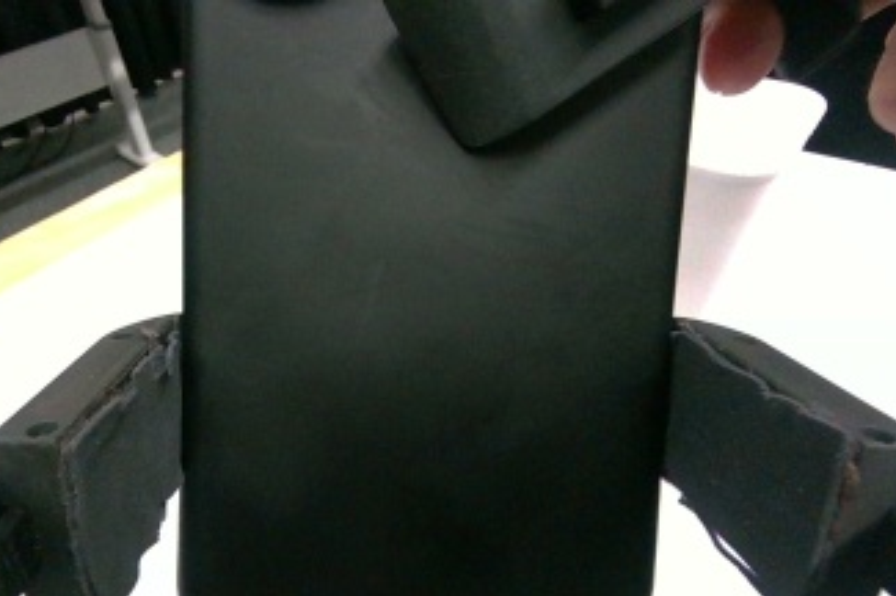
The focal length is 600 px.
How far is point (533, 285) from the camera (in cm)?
8.7
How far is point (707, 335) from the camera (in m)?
0.086
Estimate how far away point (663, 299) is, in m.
0.088
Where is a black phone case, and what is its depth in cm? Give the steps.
Pixel: (428, 282)
Endpoints: (184, 325), (667, 336)
Apparent span = √((667 − 184)² + (336 − 325)²) = 483 px
Physical span ≈ 7.2 cm
Distance = focal length × physical span / apparent span = 600 × 7.2 / 483 = 8.9 cm
